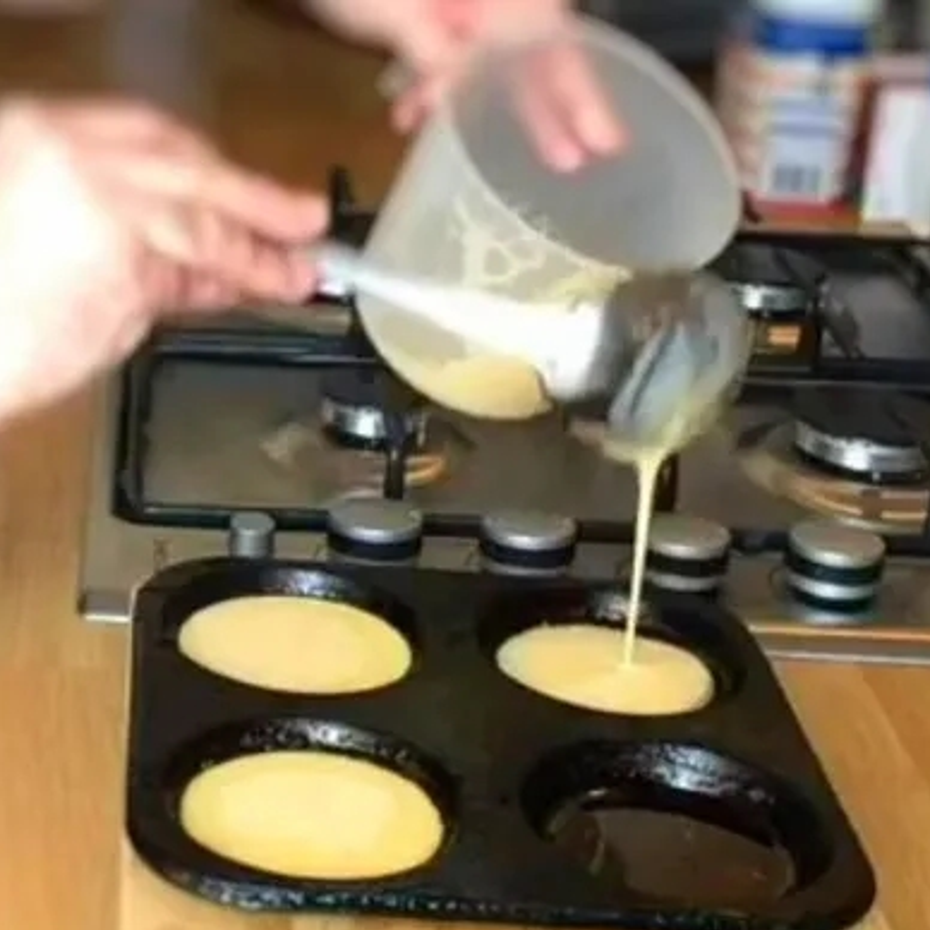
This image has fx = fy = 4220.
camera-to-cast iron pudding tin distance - 1.45 m
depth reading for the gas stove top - 1.77 m
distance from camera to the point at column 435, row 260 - 1.59 m
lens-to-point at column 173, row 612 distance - 1.54 m
